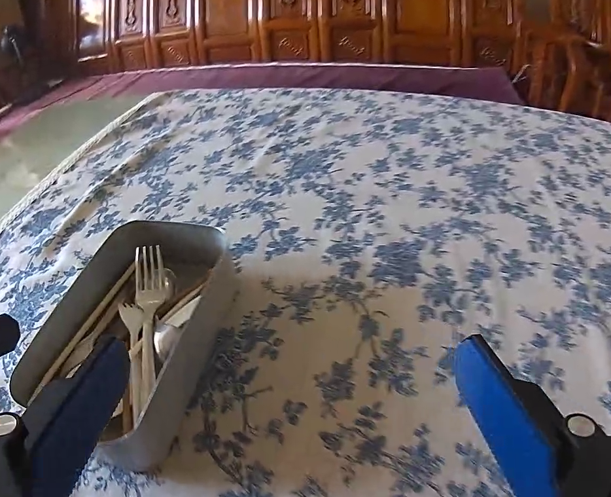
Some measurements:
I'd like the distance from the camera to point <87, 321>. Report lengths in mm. 306 mm
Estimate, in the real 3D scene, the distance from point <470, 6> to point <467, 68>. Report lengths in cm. 22 cm
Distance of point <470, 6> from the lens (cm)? 106 cm
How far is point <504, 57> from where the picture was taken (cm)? 111 cm
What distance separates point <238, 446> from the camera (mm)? 248 mm
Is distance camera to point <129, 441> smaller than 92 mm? No
